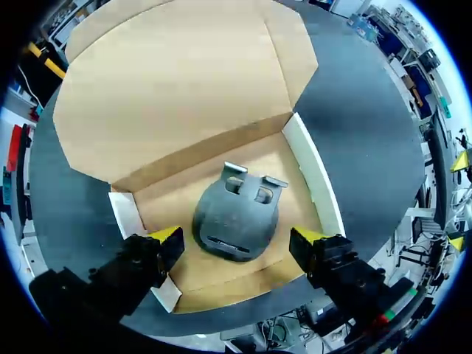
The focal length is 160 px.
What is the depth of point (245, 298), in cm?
10.8
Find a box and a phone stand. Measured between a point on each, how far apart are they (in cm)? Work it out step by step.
Box: at (313, 173), depth ≈ 13.4 cm
Phone stand: at (234, 222), depth ≈ 13.2 cm
Gap across the image ≈ 8.5 cm
Depth gap = 13.4 - 13.2 = 0.2 cm
Total distance = √(gap across the image² + depth gap²) = √(8.5² + 0.2²) = 8.5 cm
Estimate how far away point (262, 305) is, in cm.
14.1
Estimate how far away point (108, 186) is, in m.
0.15
